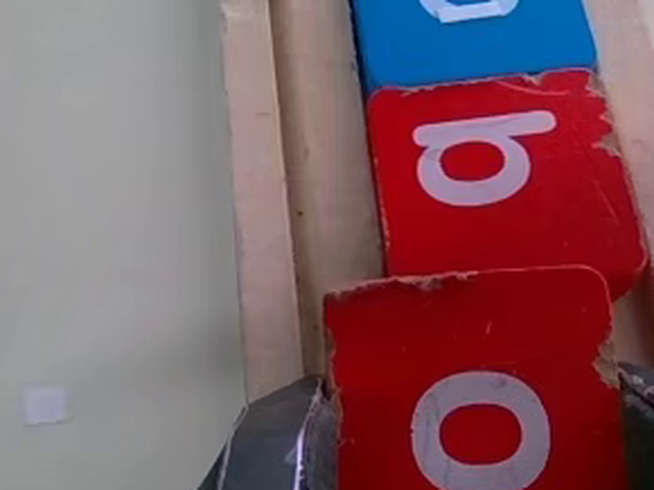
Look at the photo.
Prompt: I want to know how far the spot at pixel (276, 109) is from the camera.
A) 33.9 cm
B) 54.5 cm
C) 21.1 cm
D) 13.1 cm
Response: D

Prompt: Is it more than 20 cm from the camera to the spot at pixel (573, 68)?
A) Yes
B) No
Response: B

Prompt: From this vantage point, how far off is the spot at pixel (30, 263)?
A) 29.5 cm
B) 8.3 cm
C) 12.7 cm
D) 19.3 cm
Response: C

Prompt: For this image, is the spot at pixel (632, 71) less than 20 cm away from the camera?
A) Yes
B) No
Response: A

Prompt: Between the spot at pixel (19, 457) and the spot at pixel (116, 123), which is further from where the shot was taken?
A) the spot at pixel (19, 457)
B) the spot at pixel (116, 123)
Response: B

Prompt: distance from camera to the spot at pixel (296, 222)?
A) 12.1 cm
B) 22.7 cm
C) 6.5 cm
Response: A

